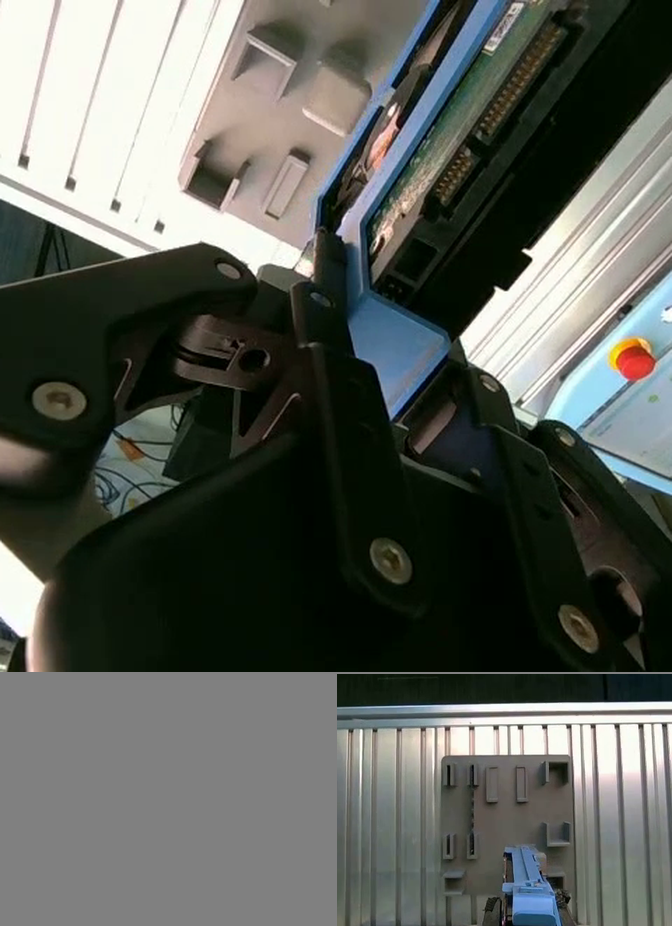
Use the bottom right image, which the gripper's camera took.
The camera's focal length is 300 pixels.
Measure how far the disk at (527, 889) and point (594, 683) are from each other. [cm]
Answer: 132.3 centimetres
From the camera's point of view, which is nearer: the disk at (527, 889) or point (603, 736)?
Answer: the disk at (527, 889)
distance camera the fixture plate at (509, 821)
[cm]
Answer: 46.3 centimetres
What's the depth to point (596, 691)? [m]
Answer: 1.279 metres
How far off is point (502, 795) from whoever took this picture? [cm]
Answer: 46.2 centimetres
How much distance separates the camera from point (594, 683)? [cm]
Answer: 128.1 centimetres
